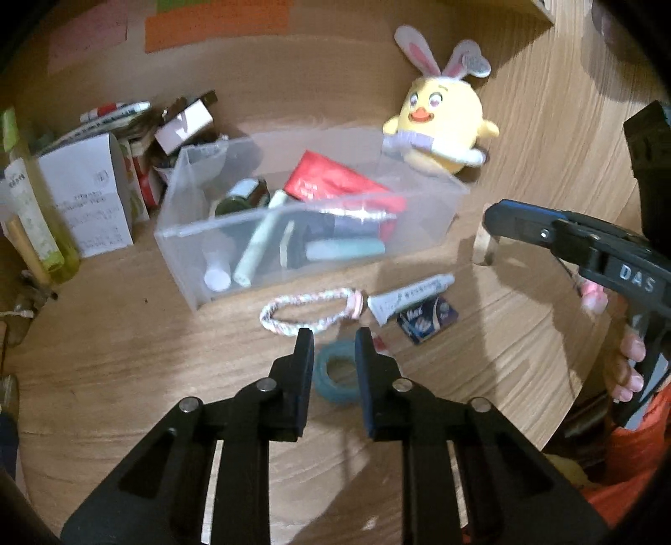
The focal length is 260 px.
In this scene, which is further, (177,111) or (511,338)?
(177,111)

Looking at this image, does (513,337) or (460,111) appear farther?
(460,111)

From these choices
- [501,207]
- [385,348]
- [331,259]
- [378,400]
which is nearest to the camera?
[378,400]

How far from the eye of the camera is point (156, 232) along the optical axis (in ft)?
0.406

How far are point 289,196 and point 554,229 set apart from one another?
0.770 feet

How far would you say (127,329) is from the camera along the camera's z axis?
0.158 meters

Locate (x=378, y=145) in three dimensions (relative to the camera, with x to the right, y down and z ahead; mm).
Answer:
(58, -171, 314)

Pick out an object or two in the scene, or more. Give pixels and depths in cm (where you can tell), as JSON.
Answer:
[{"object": "small white tube", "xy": [412, 293], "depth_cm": 19.9}, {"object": "teal tape roll", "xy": [335, 372], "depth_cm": 16.2}, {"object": "white carton", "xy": [88, 196]}, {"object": "yellow-green bottle", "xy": [32, 218]}, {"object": "blue packet", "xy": [427, 321], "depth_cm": 18.7}, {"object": "braided rope ring", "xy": [310, 312]}]

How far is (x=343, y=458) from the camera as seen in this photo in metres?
0.123

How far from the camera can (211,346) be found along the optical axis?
0.163m

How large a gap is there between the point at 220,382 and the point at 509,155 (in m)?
0.488

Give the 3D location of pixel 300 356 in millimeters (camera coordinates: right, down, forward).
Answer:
(-14, 33, 97)

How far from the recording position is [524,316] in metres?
0.207

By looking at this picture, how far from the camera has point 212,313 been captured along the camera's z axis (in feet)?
0.599

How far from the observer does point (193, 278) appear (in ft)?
0.534

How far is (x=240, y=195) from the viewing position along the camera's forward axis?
0.668 feet

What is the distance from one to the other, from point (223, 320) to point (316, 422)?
100 millimetres

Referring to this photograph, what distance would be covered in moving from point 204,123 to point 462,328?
1.153ft
